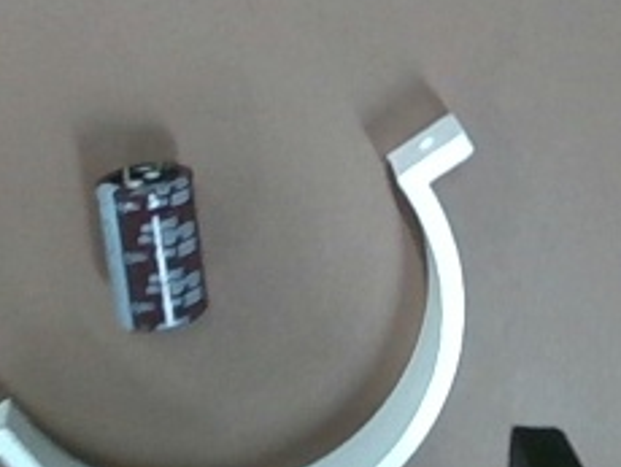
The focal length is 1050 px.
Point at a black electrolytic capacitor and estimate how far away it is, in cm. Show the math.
Position in the image: (152, 252)
Edge pixels: (104, 253), (201, 241)
Size in the image = √((201 − 104)² + (253 − 241)²) = 98 px
True size ≈ 3.0 cm
Depth = focal length × true size / size in the image = 1050 × 3.0 / 98 = 32.1 cm
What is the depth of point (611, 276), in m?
0.362
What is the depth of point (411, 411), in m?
0.344
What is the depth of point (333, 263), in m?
0.353
